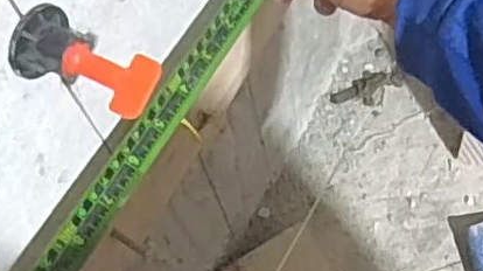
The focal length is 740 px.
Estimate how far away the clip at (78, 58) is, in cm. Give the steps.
Endpoints: (13, 29), (151, 98)
Real size ≈ 6.3 cm
Size in the image = √((151 − 13)² + (98 − 29)²) = 154 px
Depth = focal length × real size ÷ size in the image = 740 × 6.3 ÷ 154 = 30.3 cm
